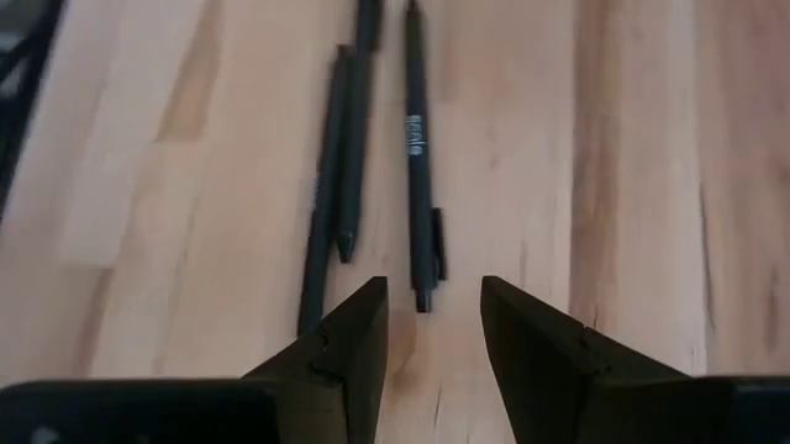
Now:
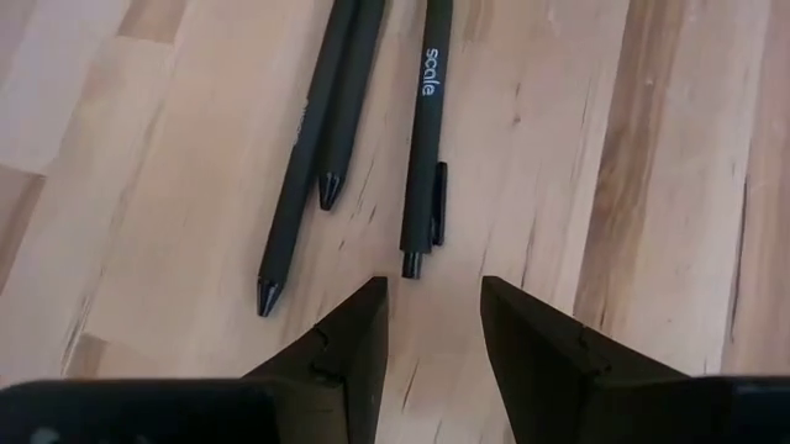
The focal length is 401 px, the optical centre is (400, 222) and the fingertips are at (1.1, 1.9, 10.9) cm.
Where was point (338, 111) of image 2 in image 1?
[344, 180]
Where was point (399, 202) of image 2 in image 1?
[405, 248]
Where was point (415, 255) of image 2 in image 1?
[425, 292]
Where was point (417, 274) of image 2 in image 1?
[429, 308]
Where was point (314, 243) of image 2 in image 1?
[339, 295]
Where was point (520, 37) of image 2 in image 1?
[486, 92]
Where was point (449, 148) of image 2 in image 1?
[442, 195]
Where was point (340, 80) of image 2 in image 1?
[342, 154]
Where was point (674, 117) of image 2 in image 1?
[630, 140]
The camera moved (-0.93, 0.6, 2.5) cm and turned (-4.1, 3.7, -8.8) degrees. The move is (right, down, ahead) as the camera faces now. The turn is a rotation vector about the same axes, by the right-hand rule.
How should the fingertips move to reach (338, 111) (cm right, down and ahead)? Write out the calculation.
Same point in image 1: (344, 180)
Lens distortion: small
Without the rotation = (344, 180) rotated by (4.1, -3.7, 8.8) degrees = (326, 140)
Parallax in y = 140 - 111 = 29 px
Pixels from centre = 140 - 222 = -82 px
Depth = (focal length · move down - pixels from centre · move ahead) / parallax = (401 · 0.6 - (-82) · 2.5) / 29 = (240.6 - (-205)) / 29 = 445.6 / 29 = 15.4 cm
Right of the camera = (x - centre x) · depth / focal length = (338 - 400) · 15.4 / 401 = -2.4 cm
Down from the camera = (y - centre y) · depth / focal length = (111 - 222) · 15.4 / 401 = -4.3 cm
From the fingertips = (right, down, depth) - fingertips = (-2.4, -4.3, 15.4) - (1.1, 1.9, 10.9) = (-3.5, -6.2, 4.5) cm
Between the fingers? no
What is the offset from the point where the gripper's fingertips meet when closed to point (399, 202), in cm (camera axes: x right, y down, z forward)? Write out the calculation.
Same point in image 1: (405, 248)
Lens distortion: small
Without the rotation = (405, 248) rotated by (4.1, -3.7, 8.8) degrees = (377, 218)
Parallax in x = 377 - 399 = -22 px
Pixels from centre = 377 - 400 = -23 px
Depth = (focal length · move right - pixels from centre · move ahead) / parallax = (401 · (-0.93) - (-23) · 2.5) / (-22) = (-372.93 - (-57.5)) / (-22) = -315.43 / (-22) = 14.3 cm
Right of the camera = (x - centre x) · depth / focal length = (399 - 400) · 14.3 / 401 = 0.0 cm
Down from the camera = (y - centre y) · depth / focal length = (202 - 222) · 14.3 / 401 = -0.7 cm
From the fingertips = (right, down, depth) - fingertips = (0.0, -0.7, 14.3) - (1.1, 1.9, 10.9) = (-1.1, -2.6, 3.4) cm
Between the fingers? no
